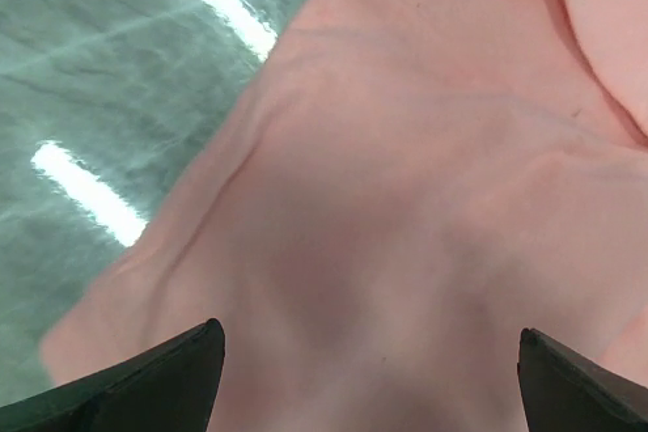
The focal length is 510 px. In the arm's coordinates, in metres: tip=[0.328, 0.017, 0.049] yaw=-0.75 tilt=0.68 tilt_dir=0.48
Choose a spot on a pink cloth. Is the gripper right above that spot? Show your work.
Pink cloth: at (477, 149)
Going straight down, the gripper lands at: (346, 301)
Gap right in the picture ≈ 0.047 m
Gap up in the picture ≈ 0.054 m
Picture right, in the arm's axes = (cos(yaw), sin(yaw)) = (cos(-0.75), sin(-0.75)) = (0.732, -0.682)
Picture up, in the arm's axes = (-sin(yaw), cos(yaw)) = (0.682, 0.732)
Move = gap right · picture right + gap up · picture up = 0.047 · (0.732, -0.682) + 0.054 · (0.682, 0.732) = (0.071, 0.007) m
New position = tip + move = (0.328, 0.017) + (0.071, 0.007) = (0.399, 0.024) m
Distance to move = √(0.071² + 0.007²) = 0.071 m
Lined up (within 0.02 m)? 0.071 ≥ 0.02, so no
